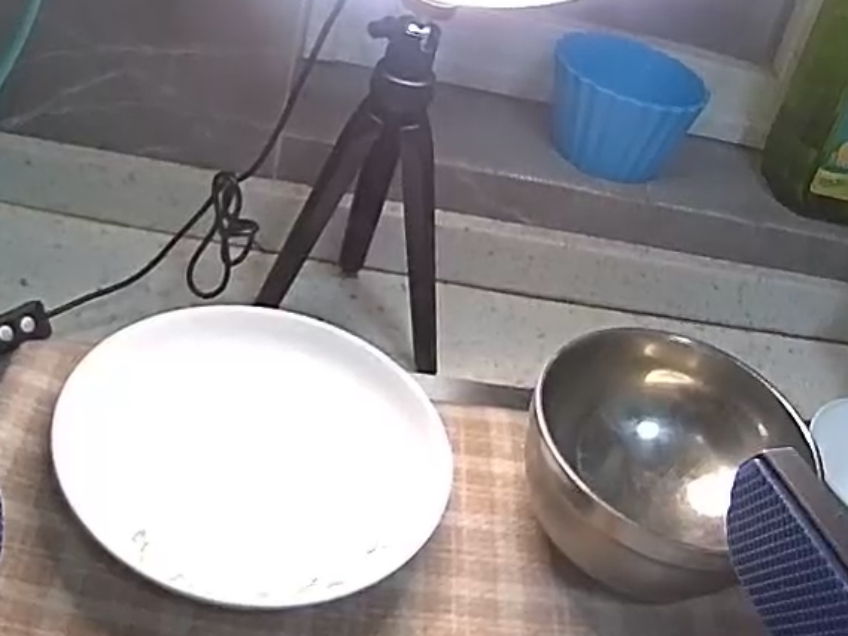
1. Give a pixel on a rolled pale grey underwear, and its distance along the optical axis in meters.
Not in the image
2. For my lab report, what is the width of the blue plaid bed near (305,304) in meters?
Not in this picture
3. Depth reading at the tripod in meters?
0.456
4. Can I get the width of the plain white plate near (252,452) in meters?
0.179
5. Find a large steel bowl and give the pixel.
(659,466)
